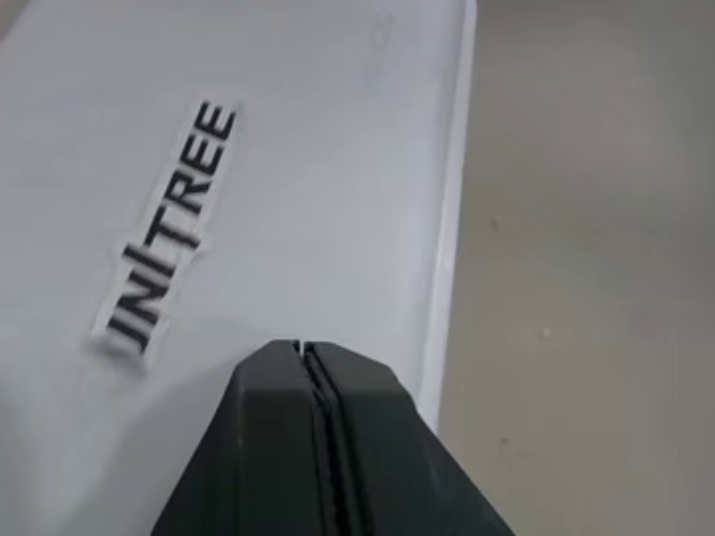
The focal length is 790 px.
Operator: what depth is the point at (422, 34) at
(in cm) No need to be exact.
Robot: about 15 centimetres
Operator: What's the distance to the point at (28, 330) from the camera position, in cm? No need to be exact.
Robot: about 10 centimetres
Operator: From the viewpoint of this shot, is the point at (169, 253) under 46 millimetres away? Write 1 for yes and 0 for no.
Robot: 0
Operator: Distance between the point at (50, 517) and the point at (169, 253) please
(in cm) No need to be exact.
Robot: about 4 centimetres
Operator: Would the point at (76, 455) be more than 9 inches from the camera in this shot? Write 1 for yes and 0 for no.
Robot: 0
